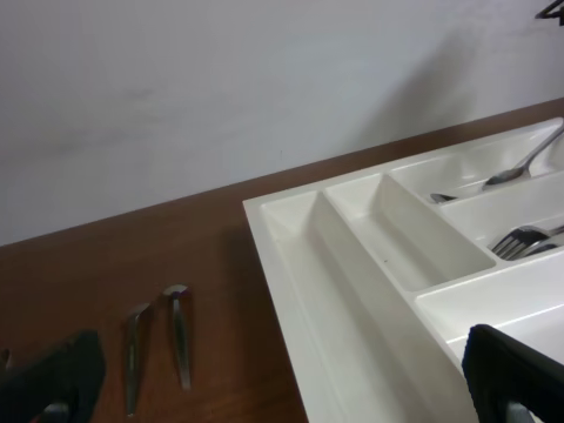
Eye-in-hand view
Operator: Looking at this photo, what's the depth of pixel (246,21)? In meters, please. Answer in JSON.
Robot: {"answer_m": 0.538}
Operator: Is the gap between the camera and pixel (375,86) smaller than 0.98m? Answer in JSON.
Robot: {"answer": true}
